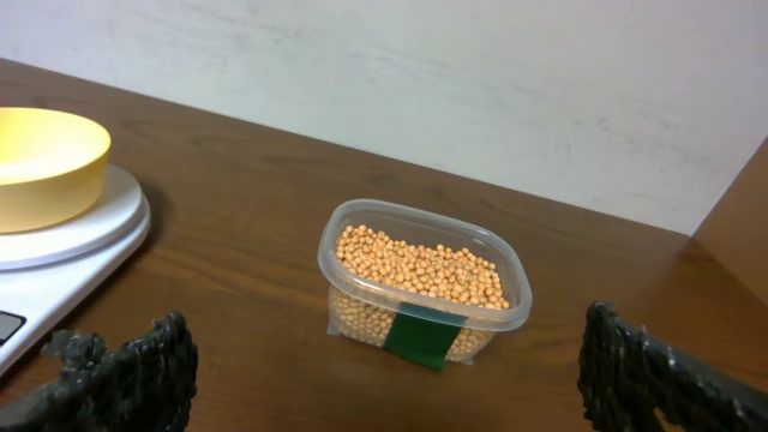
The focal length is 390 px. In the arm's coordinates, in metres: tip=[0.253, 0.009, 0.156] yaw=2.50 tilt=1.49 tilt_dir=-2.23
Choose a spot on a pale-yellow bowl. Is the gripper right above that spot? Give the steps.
Pale-yellow bowl: at (54, 143)
Going straight down, the gripper lands: below the picture
Gap right in the picture ≈ -0.252 m
Gap up in the picture ≈ 0.234 m
Picture right, in the arm's axes = (cos(yaw), sin(yaw)) = (cos(2.50), sin(2.50)) = (-0.801, 0.598)
Picture up, in the arm's axes = (-sin(yaw), cos(yaw)) = (-0.598, -0.801)
Move = gap right * picture right + gap up * picture up = -0.252 * (-0.801, 0.598) + 0.234 * (-0.598, -0.801) = (0.062, -0.338) m
Target = tip + move = (0.253, 0.009) + (0.062, -0.338) = (0.315, -0.329) m
Distance to move = sqrt(0.062^2 + (-0.338)^2) = 0.344 m
Lined up (within 0.02 m)? 0.344 >= 0.02, so no
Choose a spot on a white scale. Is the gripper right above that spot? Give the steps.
White scale: at (60, 258)
Going straight down, the gripper lands: below the picture
Gap right in the picture ≈ -0.195 m
Gap up in the picture ≈ 0.148 m
Picture right, in the arm's axes = (cos(yaw), sin(yaw)) = (cos(2.50), sin(2.50)) = (-0.801, 0.598)
Picture up, in the arm's axes = (-sin(yaw), cos(yaw)) = (-0.598, -0.801)
Move = gap right * picture right + gap up * picture up = -0.195 * (-0.801, 0.598) + 0.148 * (-0.598, -0.801) = (0.068, -0.235) m
Target = tip + move = (0.253, 0.009) + (0.068, -0.235) = (0.321, -0.226) m
Distance to move = sqrt(0.068^2 + (-0.235)^2) = 0.245 m
Lined up (within 0.02 m)? 0.245 >= 0.02, so no
